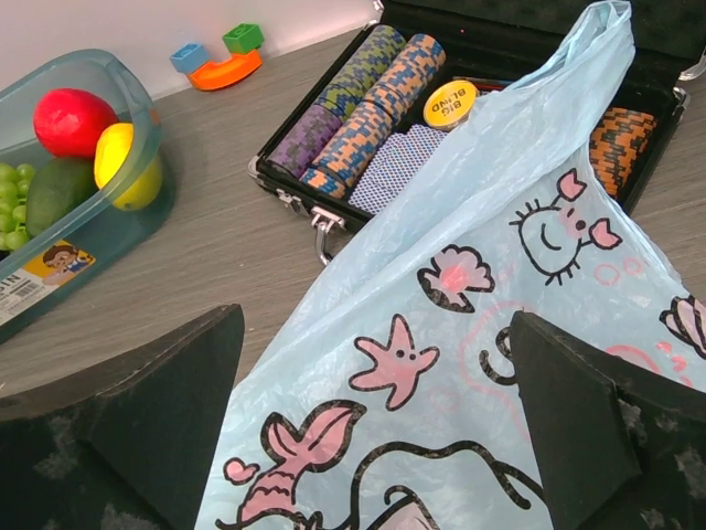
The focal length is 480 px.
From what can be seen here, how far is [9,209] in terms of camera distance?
0.509m

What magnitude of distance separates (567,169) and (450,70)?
18.7 centimetres

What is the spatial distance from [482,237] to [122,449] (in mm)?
258

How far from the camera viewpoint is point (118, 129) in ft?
1.602

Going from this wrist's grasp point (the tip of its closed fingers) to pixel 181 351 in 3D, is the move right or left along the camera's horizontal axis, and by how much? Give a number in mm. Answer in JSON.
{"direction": "left", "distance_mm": 45}

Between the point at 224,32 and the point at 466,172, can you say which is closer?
the point at 466,172

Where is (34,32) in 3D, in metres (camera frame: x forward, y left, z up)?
(0.537, 0.346, 0.253)

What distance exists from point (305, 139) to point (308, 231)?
0.260 ft

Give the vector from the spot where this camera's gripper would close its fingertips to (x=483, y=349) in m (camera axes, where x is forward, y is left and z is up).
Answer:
(0.143, -0.076, -0.035)

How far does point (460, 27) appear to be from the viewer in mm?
429

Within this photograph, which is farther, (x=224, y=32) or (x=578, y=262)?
(x=224, y=32)

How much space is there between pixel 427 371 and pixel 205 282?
0.754 feet

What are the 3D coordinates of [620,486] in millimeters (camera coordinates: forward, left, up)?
(79, -46, -38)

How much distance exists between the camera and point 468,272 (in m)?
0.306

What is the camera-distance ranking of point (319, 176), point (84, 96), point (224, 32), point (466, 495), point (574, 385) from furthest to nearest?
1. point (224, 32)
2. point (84, 96)
3. point (319, 176)
4. point (466, 495)
5. point (574, 385)

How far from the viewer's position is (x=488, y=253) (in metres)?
0.304

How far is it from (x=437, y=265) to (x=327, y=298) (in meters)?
0.078

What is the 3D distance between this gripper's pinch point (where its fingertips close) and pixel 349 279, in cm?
17.6

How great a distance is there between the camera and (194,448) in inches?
4.69

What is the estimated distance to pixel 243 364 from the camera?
1.258 ft

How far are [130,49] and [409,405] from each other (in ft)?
1.702

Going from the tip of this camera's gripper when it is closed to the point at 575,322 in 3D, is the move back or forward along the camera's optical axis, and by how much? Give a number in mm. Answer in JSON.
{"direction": "forward", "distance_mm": 115}

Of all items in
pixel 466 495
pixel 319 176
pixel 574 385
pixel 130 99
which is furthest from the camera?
pixel 130 99

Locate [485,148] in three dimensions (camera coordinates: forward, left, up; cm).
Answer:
(30.5, -8.6, 7.6)

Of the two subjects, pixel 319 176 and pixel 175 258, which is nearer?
pixel 319 176

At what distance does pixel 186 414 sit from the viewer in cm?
11.4

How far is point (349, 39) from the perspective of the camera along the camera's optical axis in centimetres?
53.2
